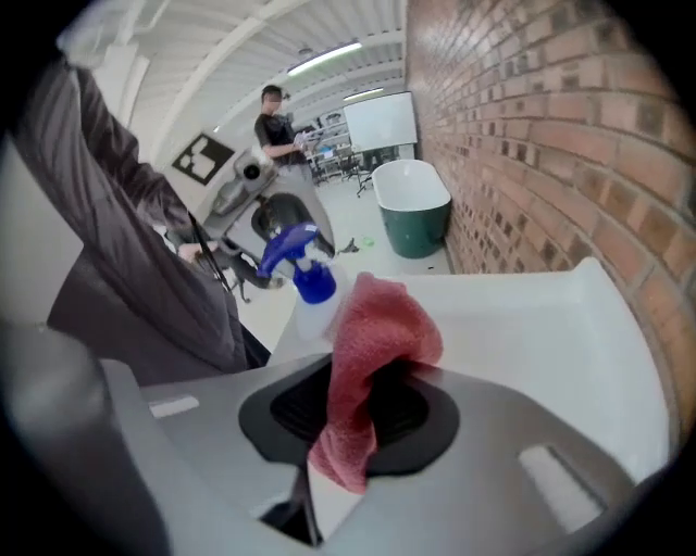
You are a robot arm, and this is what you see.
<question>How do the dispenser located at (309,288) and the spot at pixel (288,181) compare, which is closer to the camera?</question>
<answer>That's the dispenser located at (309,288).</answer>
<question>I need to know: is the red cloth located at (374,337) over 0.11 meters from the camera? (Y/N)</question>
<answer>N</answer>
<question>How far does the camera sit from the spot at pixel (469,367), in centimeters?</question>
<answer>About 15.6 centimeters from the camera.</answer>
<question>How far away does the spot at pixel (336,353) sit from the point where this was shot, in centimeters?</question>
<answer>Looks like 8.4 centimeters.</answer>
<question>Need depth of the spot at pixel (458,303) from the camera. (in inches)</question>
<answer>The camera is 8.0 inches from the spot at pixel (458,303).</answer>
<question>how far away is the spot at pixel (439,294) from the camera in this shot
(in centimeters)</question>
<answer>Its depth is about 21.8 centimeters.</answer>
